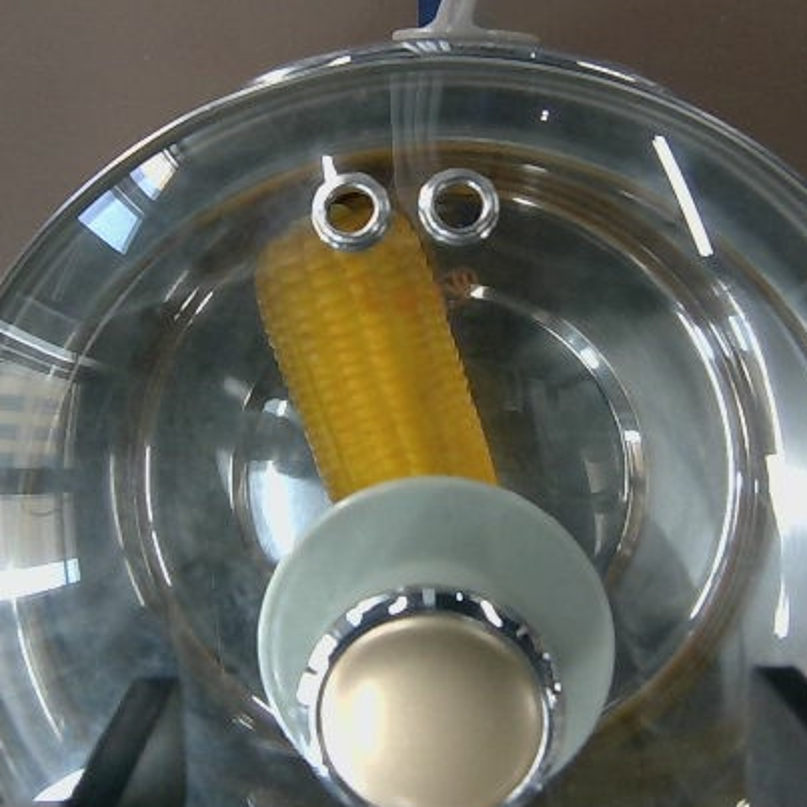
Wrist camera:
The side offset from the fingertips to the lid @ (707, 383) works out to 3.3 inches to the right.
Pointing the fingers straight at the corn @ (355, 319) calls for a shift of 0.8 inches to the left and 2.3 inches up.
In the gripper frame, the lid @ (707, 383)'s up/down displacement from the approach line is 1.5 inches up.
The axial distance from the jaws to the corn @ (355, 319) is 3.5 inches.
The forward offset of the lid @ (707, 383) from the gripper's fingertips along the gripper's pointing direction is 4.8 inches.
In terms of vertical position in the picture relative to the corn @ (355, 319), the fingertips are further down.
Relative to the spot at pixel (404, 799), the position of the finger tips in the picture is higher.
